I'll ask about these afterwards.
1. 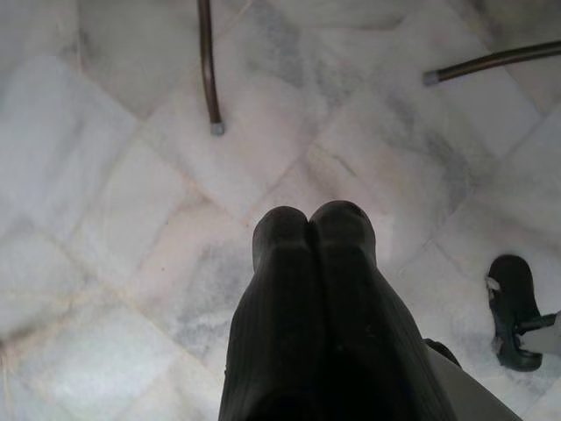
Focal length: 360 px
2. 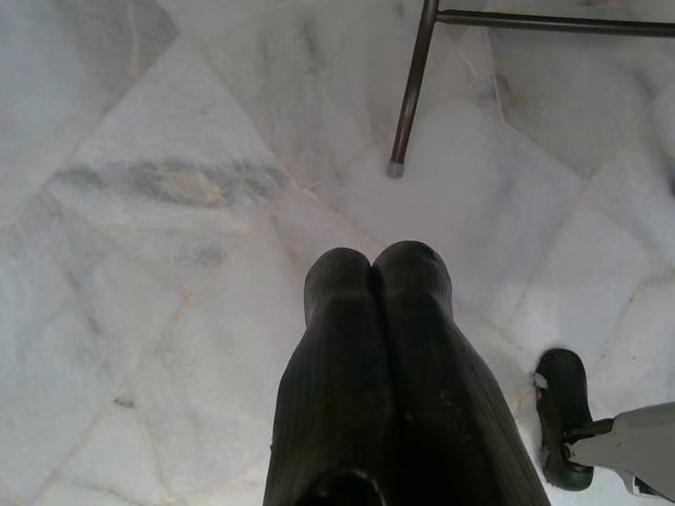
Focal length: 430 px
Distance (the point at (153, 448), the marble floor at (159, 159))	41.8cm
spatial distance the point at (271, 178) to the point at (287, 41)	21.3cm
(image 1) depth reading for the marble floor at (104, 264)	62.7cm
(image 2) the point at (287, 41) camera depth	65.4cm
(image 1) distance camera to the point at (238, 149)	63.1cm
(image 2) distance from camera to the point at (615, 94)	62.7cm
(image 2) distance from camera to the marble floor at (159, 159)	64.3cm
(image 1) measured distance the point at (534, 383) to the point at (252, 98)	67.0cm
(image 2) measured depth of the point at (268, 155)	65.3cm
